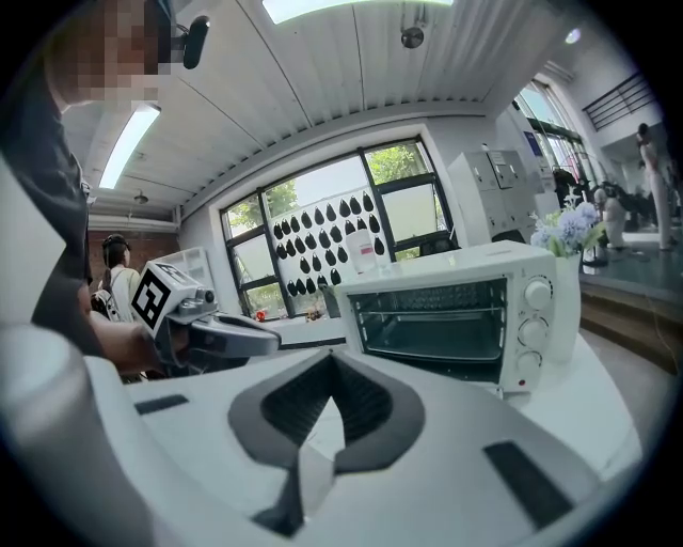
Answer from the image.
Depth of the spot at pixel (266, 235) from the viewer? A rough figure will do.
8 feet
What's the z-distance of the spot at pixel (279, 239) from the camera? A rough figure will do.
8 feet
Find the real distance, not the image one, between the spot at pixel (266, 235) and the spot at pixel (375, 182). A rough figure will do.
6 feet
